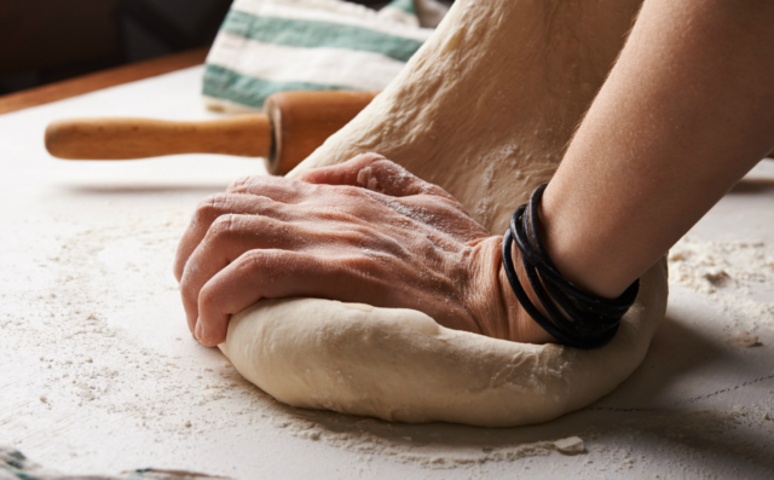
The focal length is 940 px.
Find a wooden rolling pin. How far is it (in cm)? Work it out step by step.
Position in the image: (215, 137)
Edge pixels: (46, 146), (375, 96)
Apparent span = sqrt((375 - 46)^2 + (146 - 96)^2) = 333 px
True span ≈ 20.0 cm
Depth = focal length * true span / apparent span = 940 * 20.0 / 333 = 56.5 cm
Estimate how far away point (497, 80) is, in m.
0.418
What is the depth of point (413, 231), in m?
0.353
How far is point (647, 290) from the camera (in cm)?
35.9
